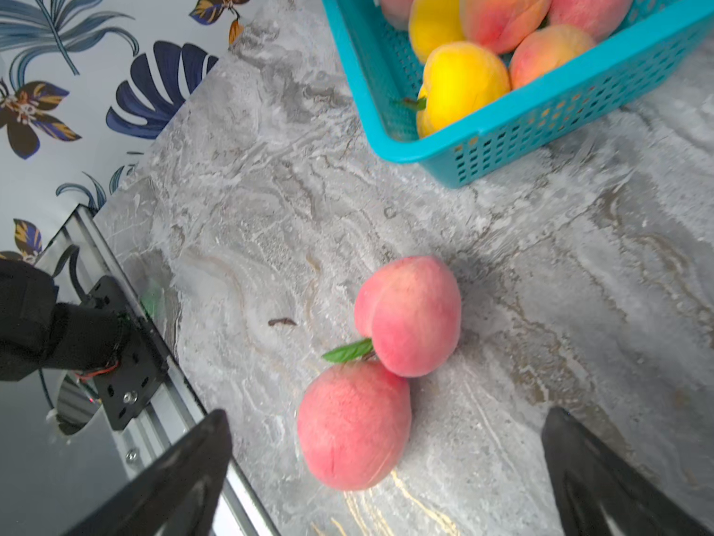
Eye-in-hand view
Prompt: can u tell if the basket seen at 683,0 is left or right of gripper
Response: Easy: right.

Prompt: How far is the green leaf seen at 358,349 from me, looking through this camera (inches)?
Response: It's 8.7 in away.

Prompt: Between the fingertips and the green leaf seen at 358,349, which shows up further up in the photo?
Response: In the photo, the green leaf seen at 358,349 appears further up.

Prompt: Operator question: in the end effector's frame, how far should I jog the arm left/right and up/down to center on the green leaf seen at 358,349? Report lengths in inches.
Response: The gripper should go 0.9 in left and 2.8 in down.

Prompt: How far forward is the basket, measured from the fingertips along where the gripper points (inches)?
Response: That'd be 5.4 in.

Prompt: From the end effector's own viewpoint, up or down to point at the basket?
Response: Shift up.

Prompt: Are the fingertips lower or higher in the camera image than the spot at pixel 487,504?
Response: In the camera image, the fingertips appear higher than the spot at pixel 487,504.

